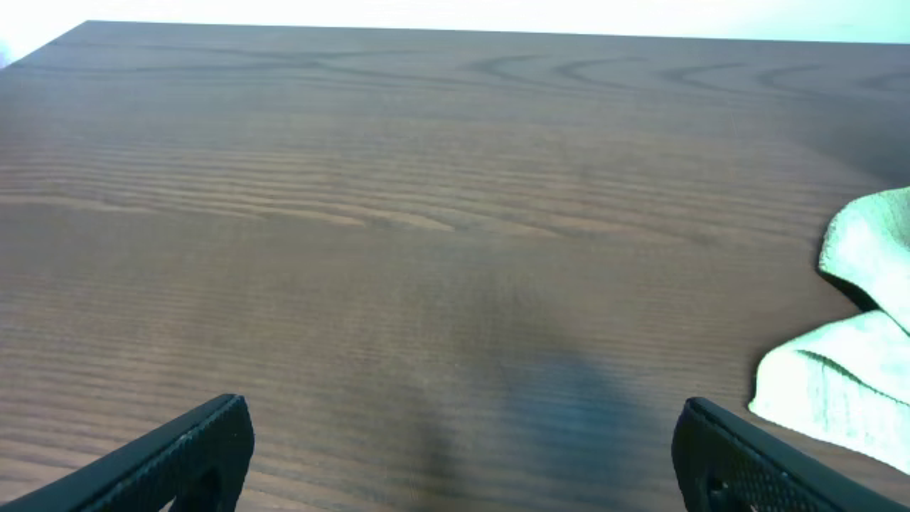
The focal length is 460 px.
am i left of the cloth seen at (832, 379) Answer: yes
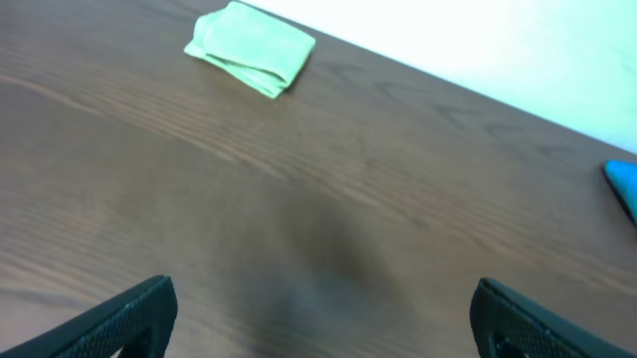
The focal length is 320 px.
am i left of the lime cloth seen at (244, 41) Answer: no
